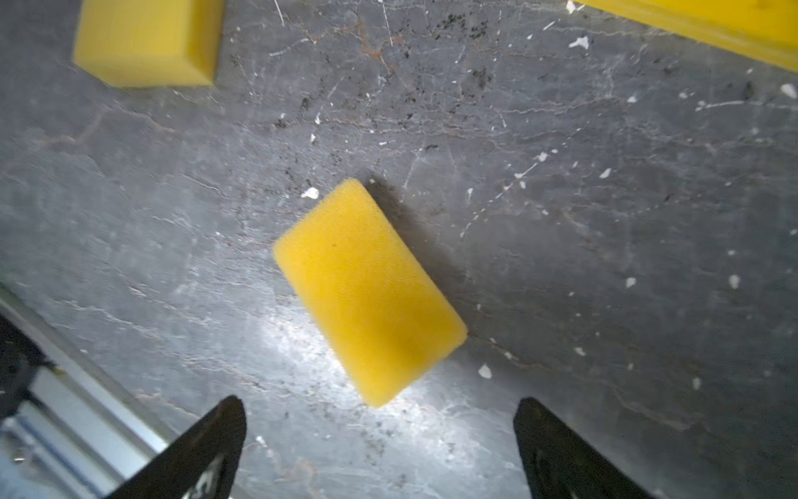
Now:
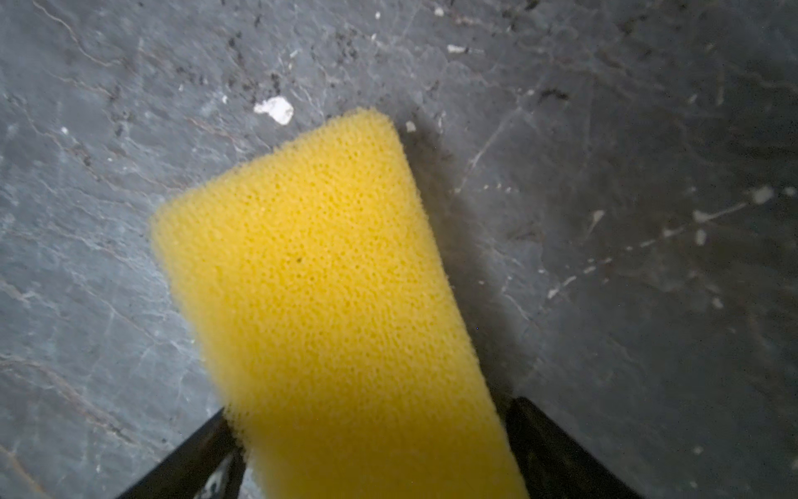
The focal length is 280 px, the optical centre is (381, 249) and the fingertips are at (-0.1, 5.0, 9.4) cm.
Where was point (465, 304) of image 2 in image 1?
[420, 253]
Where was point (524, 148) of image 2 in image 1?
[425, 173]
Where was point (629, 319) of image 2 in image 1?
[505, 234]
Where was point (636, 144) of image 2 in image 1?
[475, 155]
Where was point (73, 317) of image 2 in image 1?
[228, 325]
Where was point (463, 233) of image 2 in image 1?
[410, 220]
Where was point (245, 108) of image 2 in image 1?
[297, 197]
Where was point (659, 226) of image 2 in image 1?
[501, 186]
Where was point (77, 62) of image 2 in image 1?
[221, 202]
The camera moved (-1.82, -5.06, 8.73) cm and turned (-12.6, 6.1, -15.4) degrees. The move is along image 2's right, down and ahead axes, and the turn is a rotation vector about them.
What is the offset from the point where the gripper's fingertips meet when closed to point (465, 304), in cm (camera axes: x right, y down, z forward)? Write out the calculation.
Same point in image 1: (420, 253)
Lens distortion: small
Without the rotation = (420, 253) rotated by (12.6, -6.1, 15.4) degrees = (396, 198)
Disparity in y = 198 - 304 = -106 px
Pixels from centre = 198 - 249 = -51 px
Depth = (focal length × move down - pixels from centre × move ahead) / disparity = (280 × (-5.06) - (-51) × 8.73) / (-106) = (-1416.8 - (-445.23)) / (-106) = -971.57 / (-106) = 9.2 cm
Right of the camera = (x - centre x) × depth / focal length = (465 - 381) × 9.2 / 280 = 2.8 cm
Down from the camera = (y - centre y) × depth / focal length = (304 - 249) × 9.2 / 280 = 1.8 cm
Offset = (right, down, depth) - fingertips = (2.8, 1.8, 9.2) - (-0.1, 5.0, 9.4) = (2.9, -3.2, -0.2) cm
Between the fingers? no
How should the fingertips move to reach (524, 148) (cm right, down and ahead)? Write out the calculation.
Same point in image 1: (425, 173)
Lens distortion: small
Without the rotation = (425, 173) rotated by (12.6, -6.1, 15.4) degrees = (426, 116)
Disparity in x = 426 - 524 = -98 px
Pixels from centre = 426 - 381 = 45 px
Depth = (focal length × move right - pixels from centre × move ahead) / disparity = (280 × (-1.82) - 45 × 8.73) / (-98) = (-509.6 - 392.85) / (-98) = -902.45 / (-98) = 9.2 cm
Right of the camera ≈ 4.7 cm
Down from the camera ≈ -3.1 cm
Offset = (right, down, depth) - fingertips = (4.7, -3.1, 9.2) - (-0.1, 5.0, 9.4) = (4.8, -8.1, -0.2) cm
Between the fingers? no
